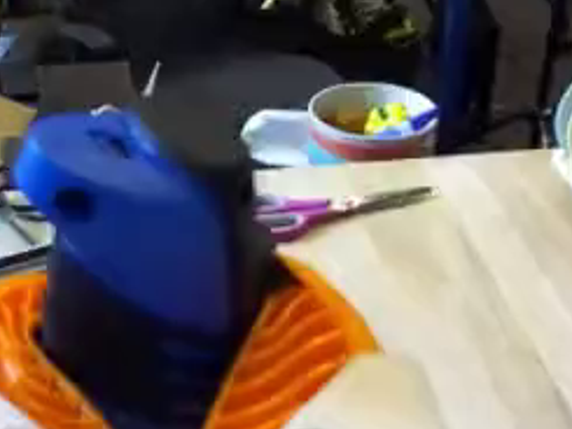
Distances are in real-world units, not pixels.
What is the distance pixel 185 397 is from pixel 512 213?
2.598 feet

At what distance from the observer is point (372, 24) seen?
8.699 feet

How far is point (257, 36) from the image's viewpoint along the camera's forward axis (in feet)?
7.050

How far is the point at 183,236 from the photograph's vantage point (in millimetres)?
139

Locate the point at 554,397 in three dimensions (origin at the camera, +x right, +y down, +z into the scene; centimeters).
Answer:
(20.0, 13.9, 69.0)

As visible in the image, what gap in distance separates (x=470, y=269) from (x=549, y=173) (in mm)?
210

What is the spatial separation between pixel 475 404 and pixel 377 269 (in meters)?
0.173

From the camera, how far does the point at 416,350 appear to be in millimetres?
721

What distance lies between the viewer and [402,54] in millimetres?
2473

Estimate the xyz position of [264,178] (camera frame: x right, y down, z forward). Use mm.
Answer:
(-25, -39, 935)

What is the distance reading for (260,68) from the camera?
195.8 cm

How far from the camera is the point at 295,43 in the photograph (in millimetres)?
2268

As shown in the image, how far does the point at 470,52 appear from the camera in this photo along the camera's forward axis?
247.7 cm

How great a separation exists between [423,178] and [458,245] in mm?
123

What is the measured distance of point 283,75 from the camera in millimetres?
1920

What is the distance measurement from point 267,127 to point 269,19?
1201 mm

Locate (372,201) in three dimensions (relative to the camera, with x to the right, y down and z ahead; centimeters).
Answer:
(8.5, -1.3, 89.8)

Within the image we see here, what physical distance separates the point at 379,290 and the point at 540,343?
136 millimetres
